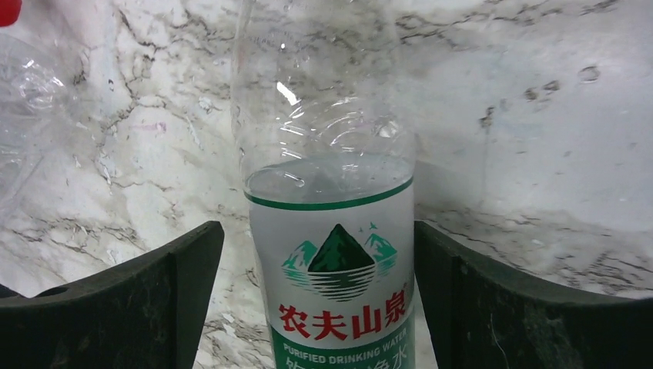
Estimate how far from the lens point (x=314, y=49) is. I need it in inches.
It's about 5.7 inches away.
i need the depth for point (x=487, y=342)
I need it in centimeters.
7.7 centimeters from the camera.
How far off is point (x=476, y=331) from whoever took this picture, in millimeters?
Approximately 83 millimeters.
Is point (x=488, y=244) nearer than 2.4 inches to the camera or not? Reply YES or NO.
NO.
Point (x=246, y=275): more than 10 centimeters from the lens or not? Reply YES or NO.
YES.
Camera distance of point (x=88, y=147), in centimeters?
Looks like 20.4 centimeters.
